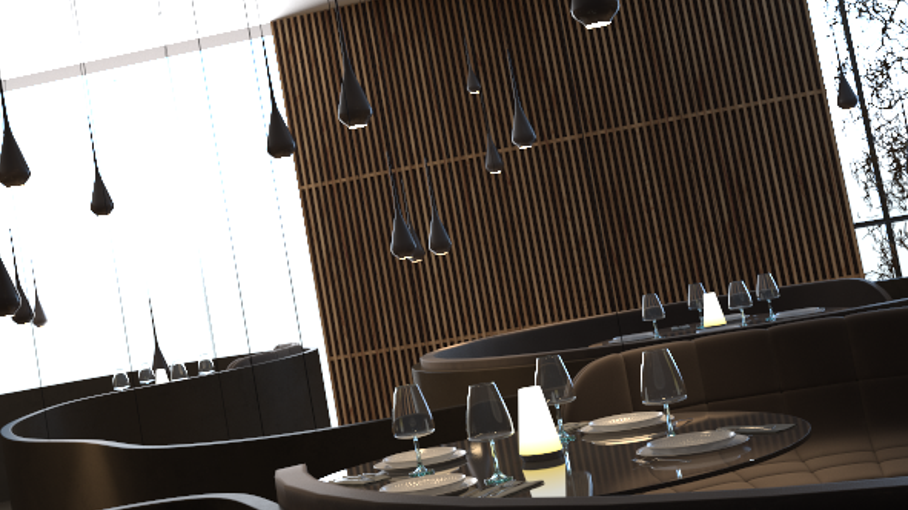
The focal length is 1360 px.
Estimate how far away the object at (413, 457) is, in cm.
483.2
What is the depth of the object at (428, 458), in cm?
483.1
